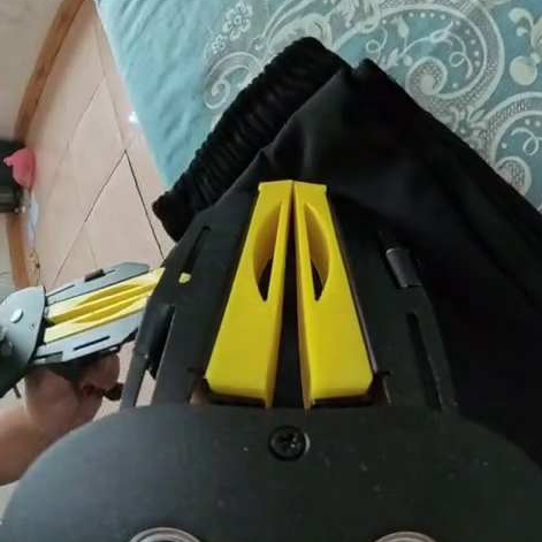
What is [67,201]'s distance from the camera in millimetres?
2253

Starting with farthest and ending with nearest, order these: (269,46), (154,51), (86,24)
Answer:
1. (86,24)
2. (154,51)
3. (269,46)

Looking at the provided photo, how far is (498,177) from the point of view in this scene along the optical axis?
17.0 cm

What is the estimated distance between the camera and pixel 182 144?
1.178 feet

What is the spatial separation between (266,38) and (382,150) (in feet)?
0.62

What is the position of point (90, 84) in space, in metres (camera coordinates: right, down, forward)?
(-1.354, -1.266, 1.883)

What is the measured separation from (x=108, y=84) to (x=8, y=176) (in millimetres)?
2283

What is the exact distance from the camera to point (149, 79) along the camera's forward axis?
15.10 inches

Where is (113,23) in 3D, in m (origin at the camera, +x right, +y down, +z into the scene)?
(-0.297, -0.420, 0.427)

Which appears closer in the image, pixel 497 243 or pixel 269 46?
pixel 497 243

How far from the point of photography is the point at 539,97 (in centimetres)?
15.1

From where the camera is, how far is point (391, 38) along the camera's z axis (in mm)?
201

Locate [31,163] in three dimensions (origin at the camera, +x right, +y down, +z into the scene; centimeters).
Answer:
(-251.0, -95.3, 272.4)

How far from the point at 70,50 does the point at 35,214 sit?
1.70m

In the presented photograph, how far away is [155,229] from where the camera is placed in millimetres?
1474

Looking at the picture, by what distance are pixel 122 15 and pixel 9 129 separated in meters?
3.82

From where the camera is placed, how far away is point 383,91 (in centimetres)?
18.2

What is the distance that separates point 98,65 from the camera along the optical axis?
180.1cm

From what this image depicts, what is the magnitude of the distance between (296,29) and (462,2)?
0.15 meters

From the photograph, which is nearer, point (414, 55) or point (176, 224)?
point (414, 55)

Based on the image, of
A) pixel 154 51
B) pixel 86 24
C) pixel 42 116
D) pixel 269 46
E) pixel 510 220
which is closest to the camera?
pixel 510 220

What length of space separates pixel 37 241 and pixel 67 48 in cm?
192.4

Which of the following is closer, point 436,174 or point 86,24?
point 436,174
